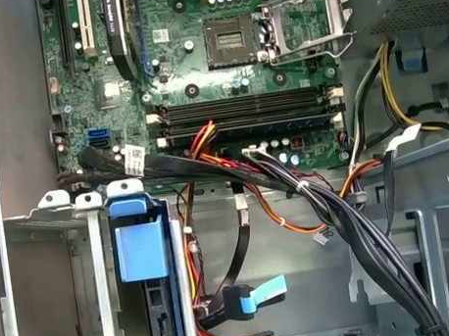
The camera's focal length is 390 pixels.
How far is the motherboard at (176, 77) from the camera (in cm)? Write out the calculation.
Actual span ≈ 24.8 cm
Edges: (47, 77), (340, 77)
Apparent span = 340 − 47 = 293 px
Depth = focal length × actual span ÷ apparent span = 390 × 24.8 ÷ 293 = 33.0 cm
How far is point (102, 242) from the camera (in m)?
0.188
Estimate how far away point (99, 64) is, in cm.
32.8
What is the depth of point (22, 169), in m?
0.255
